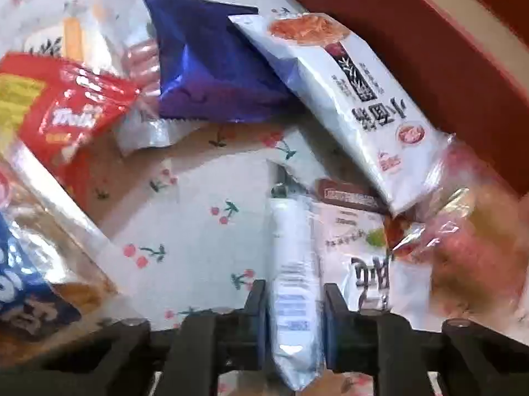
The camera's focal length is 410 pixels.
What's the z-distance of the item seen at column 344, row 89 from the camera?
=> 19.8 cm.
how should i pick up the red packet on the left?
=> grip it gently by an edge so you don't crush what's inside or tear the wrapper.
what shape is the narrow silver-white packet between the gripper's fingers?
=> it looks long and thin, like a narrow stick.
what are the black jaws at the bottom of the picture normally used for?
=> gripping and picking things up
In the real world, how wide is the silver-white wafer packet seen at column 291, row 256?
=> 1.6 cm.
